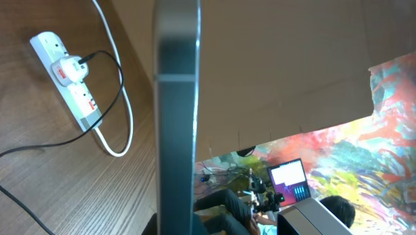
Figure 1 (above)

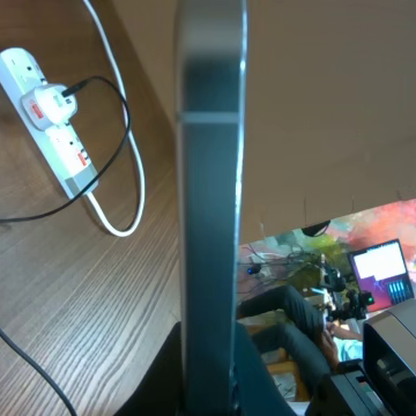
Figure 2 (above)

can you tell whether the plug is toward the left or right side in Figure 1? Left.
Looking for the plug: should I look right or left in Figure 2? Left.
